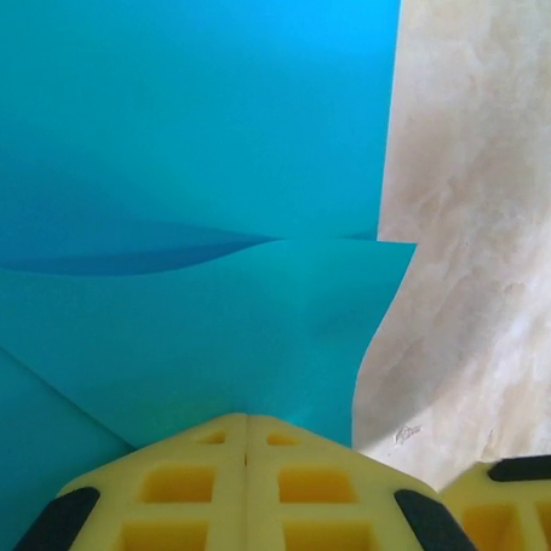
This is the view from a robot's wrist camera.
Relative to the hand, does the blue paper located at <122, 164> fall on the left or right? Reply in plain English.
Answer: For the blue paper located at <122, 164>, it's left.
